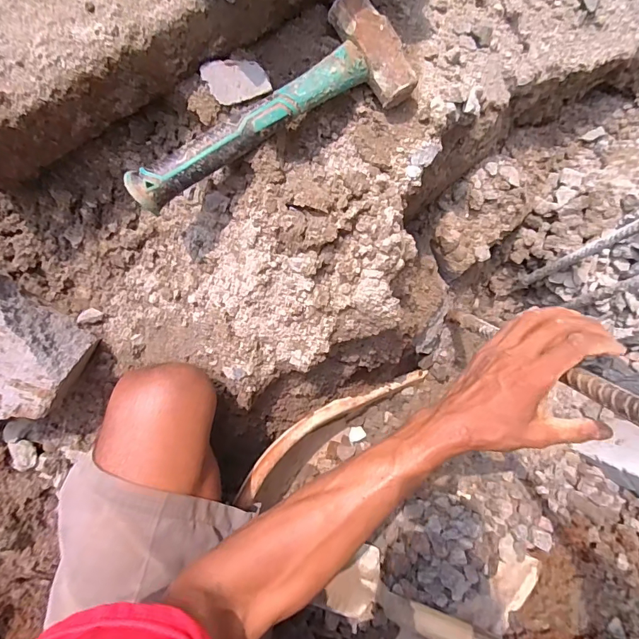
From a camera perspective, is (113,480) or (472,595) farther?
(472,595)

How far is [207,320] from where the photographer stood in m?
0.48

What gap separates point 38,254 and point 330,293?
334 mm

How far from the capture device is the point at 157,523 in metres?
0.38

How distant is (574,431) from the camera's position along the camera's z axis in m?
0.35

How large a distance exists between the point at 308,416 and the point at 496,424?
27.2cm

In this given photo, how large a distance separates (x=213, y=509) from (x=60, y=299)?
0.30 meters

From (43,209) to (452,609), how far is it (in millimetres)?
736

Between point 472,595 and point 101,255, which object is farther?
point 472,595

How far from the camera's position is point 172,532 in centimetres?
38.7

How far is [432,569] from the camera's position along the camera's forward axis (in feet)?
1.94

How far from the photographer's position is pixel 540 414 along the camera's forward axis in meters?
0.36

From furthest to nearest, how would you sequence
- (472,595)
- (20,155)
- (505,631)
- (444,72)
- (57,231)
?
(472,595) > (505,631) > (57,231) > (444,72) > (20,155)

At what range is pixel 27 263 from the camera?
470 mm

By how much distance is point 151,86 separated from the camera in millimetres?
387

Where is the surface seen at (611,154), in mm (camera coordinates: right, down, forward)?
(417, -236, 583)

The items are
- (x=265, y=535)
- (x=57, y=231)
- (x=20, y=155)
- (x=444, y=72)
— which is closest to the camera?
(x=265, y=535)

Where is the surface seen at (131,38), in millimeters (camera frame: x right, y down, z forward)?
(-157, -235, 345)

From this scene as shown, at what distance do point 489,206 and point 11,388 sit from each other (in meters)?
0.59

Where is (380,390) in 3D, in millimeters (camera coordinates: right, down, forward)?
(91, 105, 624)

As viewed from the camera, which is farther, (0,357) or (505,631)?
(505,631)

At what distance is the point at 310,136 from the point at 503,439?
351 millimetres

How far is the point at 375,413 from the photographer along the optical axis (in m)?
0.66
